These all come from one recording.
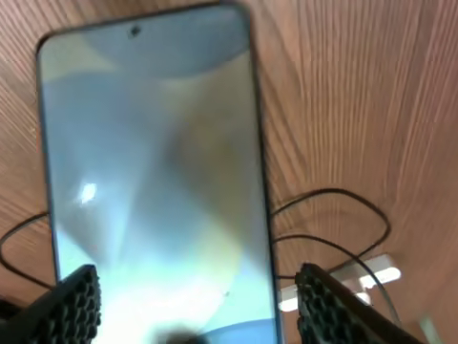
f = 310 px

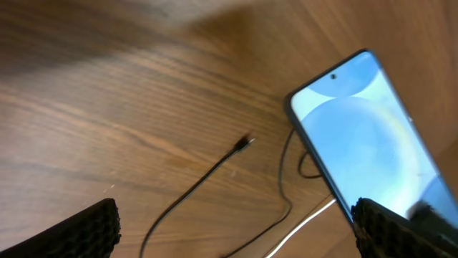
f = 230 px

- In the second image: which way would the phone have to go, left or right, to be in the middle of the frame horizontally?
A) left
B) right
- A)
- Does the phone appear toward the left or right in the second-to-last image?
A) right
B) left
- B)
